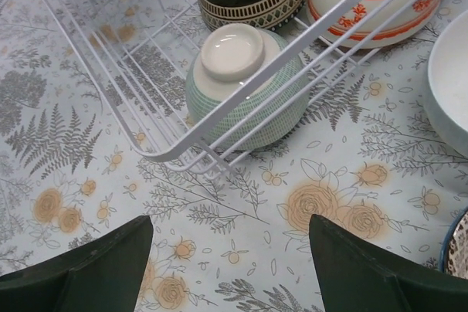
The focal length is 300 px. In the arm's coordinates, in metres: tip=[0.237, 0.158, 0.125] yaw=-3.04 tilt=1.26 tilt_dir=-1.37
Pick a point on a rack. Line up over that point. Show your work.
Rack: at (149, 27)
Going straight down, the gripper lands at: (273, 254)
Offset right in the image ≈ -0.143 m
Offset up in the image ≈ 0.291 m
Image right, in the arm's axes = (cos(yaw), sin(yaw)) = (cos(-3.04), sin(-3.04)) = (-0.995, -0.101)
Image up, in the arm's axes = (-sin(yaw), cos(yaw)) = (0.101, -0.995)
Move = offset right × image right + offset up × image up = -0.143 × (-0.995, -0.101) + 0.291 × (0.101, -0.995) = (0.172, -0.275) m
New position = tip + move = (0.237, 0.158) + (0.172, -0.275) = (0.409, -0.117) m
Distance to move = √(0.172² + (-0.275)²) = 0.324 m
Lined up to begin with (within 0.02 m)? 0.324 ≥ 0.02, so no
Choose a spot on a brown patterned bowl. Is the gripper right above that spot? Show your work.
Brown patterned bowl: at (271, 13)
Going straight down, the gripper lands at: (273, 254)
Offset right in the image ≈ 0.018 m
Offset up in the image ≈ 0.209 m
Image right, in the arm's axes = (cos(yaw), sin(yaw)) = (cos(-3.04), sin(-3.04)) = (-0.995, -0.101)
Image up, in the arm's axes = (-sin(yaw), cos(yaw)) = (0.101, -0.995)
Move = offset right × image right + offset up × image up = 0.018 × (-0.995, -0.101) + 0.209 × (0.101, -0.995) = (0.003, -0.210) m
New position = tip + move = (0.237, 0.158) + (0.003, -0.210) = (0.240, -0.052) m
Distance to move = √(0.003² + (-0.210)²) = 0.210 m
Lined up (within 0.02 m)? 0.210 ≥ 0.02, so no
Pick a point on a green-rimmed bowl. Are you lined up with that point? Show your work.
Green-rimmed bowl: at (236, 50)
Going straight down, the gripper lands at: (273, 254)
Offset right in the image ≈ -0.004 m
Offset up in the image ≈ 0.137 m
Image right, in the arm's axes = (cos(yaw), sin(yaw)) = (cos(-3.04), sin(-3.04)) = (-0.995, -0.101)
Image up, in the arm's axes = (-sin(yaw), cos(yaw)) = (0.101, -0.995)
Move = offset right × image right + offset up × image up = -0.004 × (-0.995, -0.101) + 0.137 × (0.101, -0.995) = (0.018, -0.136) m
New position = tip + move = (0.237, 0.158) + (0.018, -0.136) = (0.255, 0.022) m
Distance to move = √(0.018² + (-0.136)²) = 0.137 m
Lined up (within 0.02 m)? 0.137 ≥ 0.02, so no
